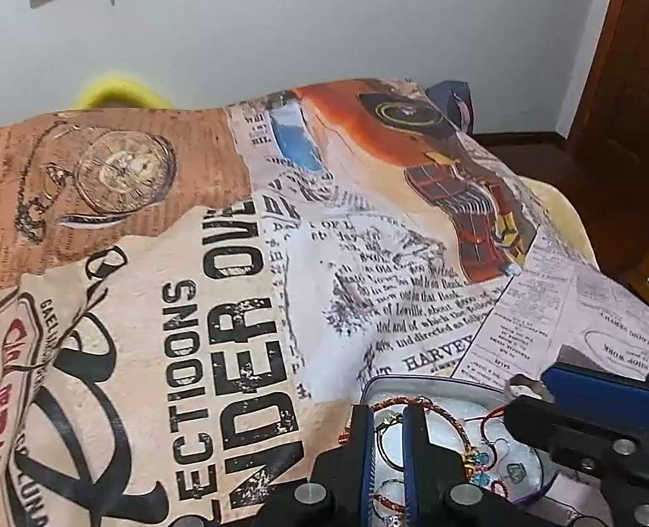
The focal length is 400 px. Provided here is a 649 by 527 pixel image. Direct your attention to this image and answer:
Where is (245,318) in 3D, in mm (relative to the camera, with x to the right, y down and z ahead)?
(-48, 32, 237)

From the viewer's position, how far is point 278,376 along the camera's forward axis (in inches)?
8.28

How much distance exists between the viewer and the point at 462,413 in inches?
6.80

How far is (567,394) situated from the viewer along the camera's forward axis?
122 mm

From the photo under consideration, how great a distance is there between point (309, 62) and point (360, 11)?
0.251 m

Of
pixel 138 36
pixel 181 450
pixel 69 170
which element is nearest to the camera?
pixel 181 450

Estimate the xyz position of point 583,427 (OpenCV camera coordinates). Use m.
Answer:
(0.079, 0.050, 0.096)

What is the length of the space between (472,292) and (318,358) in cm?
13.5

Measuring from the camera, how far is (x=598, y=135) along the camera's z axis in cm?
159.0

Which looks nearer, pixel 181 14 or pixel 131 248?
pixel 131 248

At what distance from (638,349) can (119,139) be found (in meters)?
0.579

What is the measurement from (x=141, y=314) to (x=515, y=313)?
24.9cm

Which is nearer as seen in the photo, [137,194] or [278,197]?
[278,197]

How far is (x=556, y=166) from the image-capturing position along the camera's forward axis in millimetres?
1725

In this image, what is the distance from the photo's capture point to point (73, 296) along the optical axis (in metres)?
0.310

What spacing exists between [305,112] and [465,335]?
48.3 cm

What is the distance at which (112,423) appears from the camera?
184 millimetres

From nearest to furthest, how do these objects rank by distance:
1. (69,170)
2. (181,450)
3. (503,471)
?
(503,471), (181,450), (69,170)

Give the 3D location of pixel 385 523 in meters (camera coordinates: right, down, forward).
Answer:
(0.022, 0.105, 0.135)

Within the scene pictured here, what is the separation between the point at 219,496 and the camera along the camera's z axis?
161 mm

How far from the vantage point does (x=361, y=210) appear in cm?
33.9

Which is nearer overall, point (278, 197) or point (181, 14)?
point (278, 197)

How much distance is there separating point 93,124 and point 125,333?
1.253 ft
